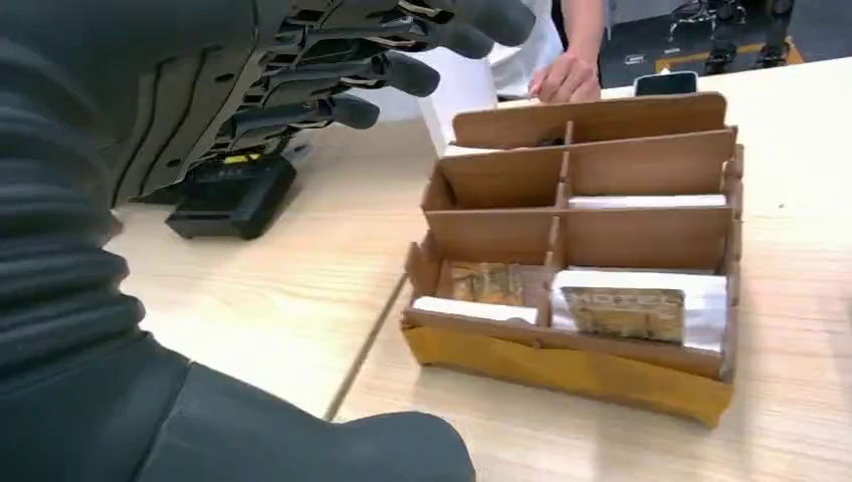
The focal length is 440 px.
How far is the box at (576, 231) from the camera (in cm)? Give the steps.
Actual span ≈ 19.1 cm
Edge pixels: (564, 389), (586, 103)
Apparent span = √((586 − 564)² + (389 − 103)²) = 287 px
Depth = focal length × actual span ÷ apparent span = 440 × 19.1 ÷ 287 = 29.3 cm
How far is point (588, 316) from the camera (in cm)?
22.7
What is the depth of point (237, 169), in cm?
63.4
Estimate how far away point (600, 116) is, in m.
0.295
